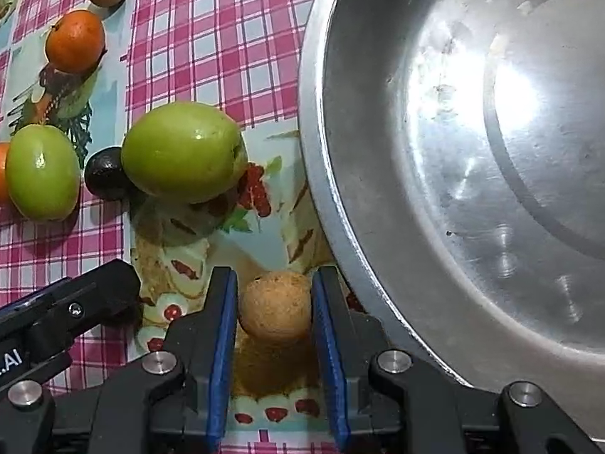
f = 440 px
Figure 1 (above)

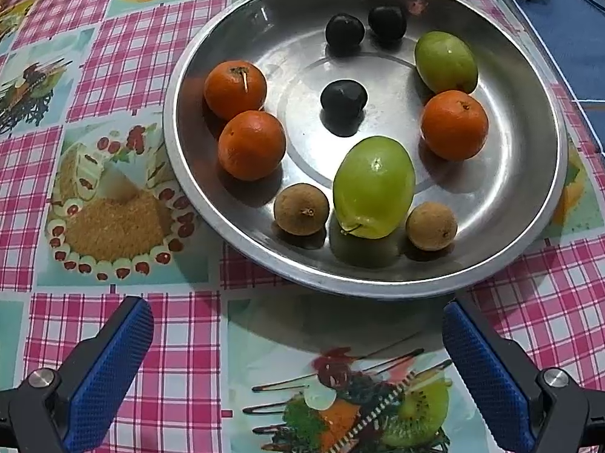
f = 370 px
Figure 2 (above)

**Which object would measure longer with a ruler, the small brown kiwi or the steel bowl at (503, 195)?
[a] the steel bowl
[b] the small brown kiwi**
a

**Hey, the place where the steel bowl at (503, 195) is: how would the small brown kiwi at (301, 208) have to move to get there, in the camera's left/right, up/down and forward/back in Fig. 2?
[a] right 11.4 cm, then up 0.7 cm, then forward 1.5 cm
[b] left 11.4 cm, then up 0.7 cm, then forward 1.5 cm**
a

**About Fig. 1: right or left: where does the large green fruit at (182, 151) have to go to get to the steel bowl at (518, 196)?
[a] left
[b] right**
b

